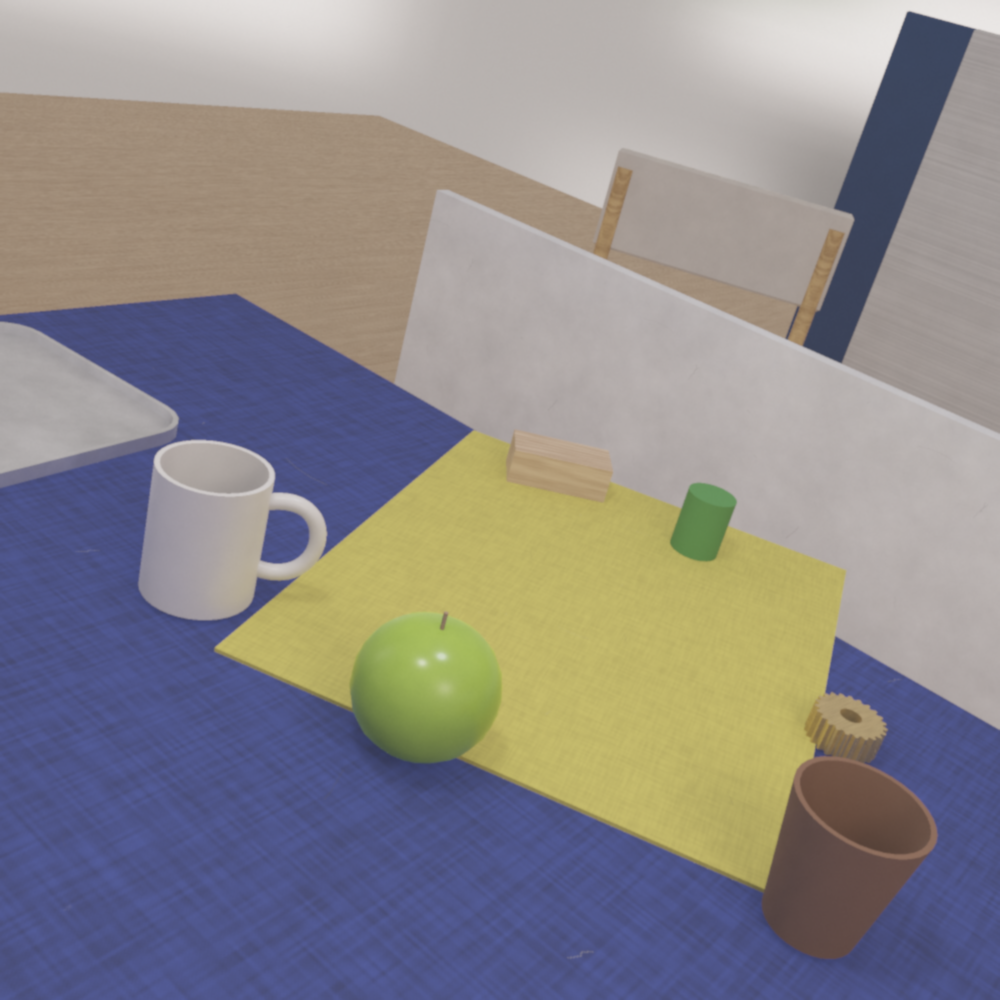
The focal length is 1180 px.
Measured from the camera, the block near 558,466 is ninety-six centimetres away.
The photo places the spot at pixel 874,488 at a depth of one hundred fourteen centimetres.
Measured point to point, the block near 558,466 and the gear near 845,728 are thirty-three centimetres apart.
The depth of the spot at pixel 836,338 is three hundred thirteen centimetres.
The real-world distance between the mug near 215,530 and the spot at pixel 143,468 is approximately twenty centimetres.
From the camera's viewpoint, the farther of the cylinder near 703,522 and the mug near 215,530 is the cylinder.
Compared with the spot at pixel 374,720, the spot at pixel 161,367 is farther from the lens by forty-one centimetres.
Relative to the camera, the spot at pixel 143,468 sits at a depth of eighty-four centimetres.
